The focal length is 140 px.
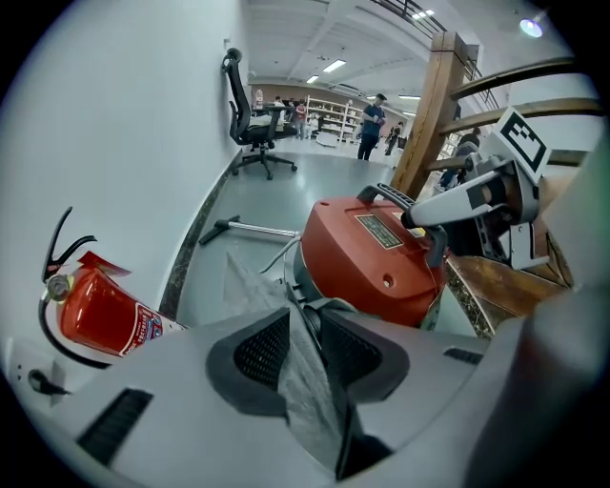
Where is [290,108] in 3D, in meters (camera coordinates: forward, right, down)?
(0.911, -0.115, -1.079)

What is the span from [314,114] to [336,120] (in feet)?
2.93

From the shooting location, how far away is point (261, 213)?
900mm

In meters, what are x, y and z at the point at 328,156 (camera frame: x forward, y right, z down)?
(2.303, 0.421, -1.493)

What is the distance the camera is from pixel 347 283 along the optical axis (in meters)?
0.13

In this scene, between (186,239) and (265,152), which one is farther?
(265,152)

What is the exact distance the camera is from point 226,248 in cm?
64.4

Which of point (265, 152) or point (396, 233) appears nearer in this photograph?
point (396, 233)

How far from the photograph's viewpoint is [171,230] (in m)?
0.45

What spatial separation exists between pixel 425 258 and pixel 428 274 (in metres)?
0.02

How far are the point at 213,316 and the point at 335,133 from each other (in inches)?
252.36

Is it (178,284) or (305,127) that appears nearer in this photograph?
(178,284)

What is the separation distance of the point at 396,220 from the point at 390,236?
0.05 meters

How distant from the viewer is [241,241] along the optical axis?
0.68 metres

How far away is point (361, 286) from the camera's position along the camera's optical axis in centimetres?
11.4

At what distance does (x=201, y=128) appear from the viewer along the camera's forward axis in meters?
0.62

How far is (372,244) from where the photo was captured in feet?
0.46

